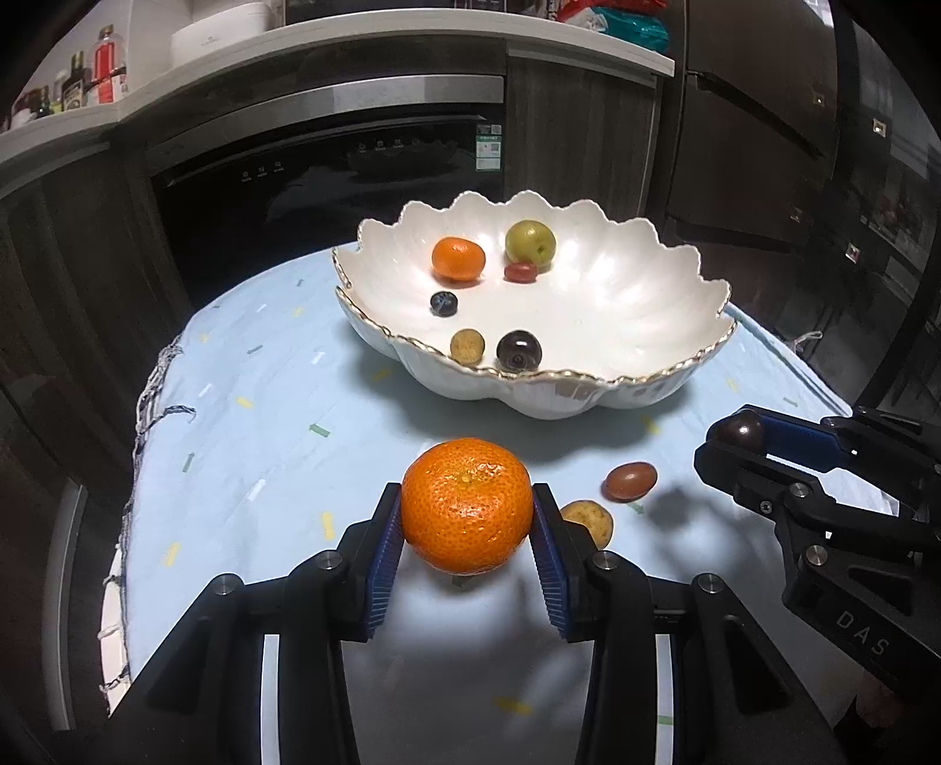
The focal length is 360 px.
Going from the top of the image toward the bottom, which do you get to later: the green fruit @ (x=530, y=243) or the big orange @ (x=465, y=492)?
the big orange
Would someone who claims the cloth @ (x=289, y=450) lies right of the image centre be mistaken?
yes
Would a camera move just long enough to touch the big orange @ (x=465, y=492) be too short to touch the green fruit @ (x=530, y=243)?
yes
When the cloth @ (x=289, y=450) is dragged toward the photo's centre, which side of it trails, right or left?
left
